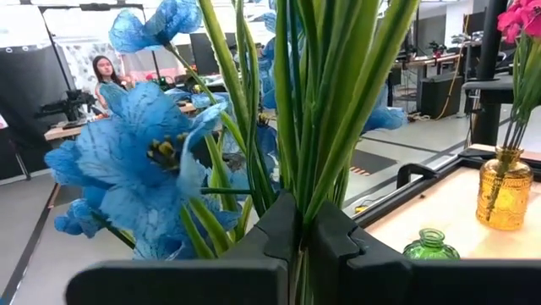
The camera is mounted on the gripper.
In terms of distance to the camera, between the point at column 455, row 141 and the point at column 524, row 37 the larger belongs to the point at column 455, row 141.
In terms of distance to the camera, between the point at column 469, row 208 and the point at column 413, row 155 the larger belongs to the point at column 413, row 155.
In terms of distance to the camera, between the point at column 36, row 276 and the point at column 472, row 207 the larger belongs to the point at column 36, row 276.
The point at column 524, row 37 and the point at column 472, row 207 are 29 centimeters apart.
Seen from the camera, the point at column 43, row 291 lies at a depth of 164 centimeters.
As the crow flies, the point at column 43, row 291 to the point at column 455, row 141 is 390 centimeters.
